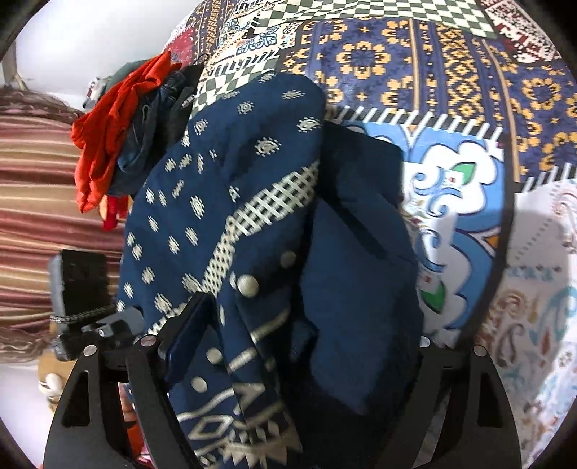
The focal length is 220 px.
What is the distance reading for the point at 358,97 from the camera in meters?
0.13

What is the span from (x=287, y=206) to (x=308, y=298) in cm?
3.8

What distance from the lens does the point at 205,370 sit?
0.09 metres

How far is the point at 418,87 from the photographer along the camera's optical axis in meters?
0.10

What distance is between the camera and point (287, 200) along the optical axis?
9.0cm

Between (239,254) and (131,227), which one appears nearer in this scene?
(239,254)

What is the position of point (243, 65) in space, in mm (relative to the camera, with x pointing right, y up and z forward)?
(-39, 175, 173)

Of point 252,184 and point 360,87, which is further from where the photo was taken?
point 360,87

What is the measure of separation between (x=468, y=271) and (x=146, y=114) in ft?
1.25

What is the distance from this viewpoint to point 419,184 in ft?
0.36

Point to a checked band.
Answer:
(275, 202)

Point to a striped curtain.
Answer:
(36,180)

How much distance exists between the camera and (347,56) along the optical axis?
124 mm

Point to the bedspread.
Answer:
[451, 90]

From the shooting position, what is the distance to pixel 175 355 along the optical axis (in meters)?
0.07

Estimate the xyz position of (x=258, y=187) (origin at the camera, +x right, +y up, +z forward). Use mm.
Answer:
(-11, 22, 95)

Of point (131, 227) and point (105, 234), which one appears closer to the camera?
point (131, 227)

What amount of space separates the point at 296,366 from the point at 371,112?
0.15 m

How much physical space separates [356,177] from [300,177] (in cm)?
3.2

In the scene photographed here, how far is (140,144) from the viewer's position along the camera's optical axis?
23.4 cm
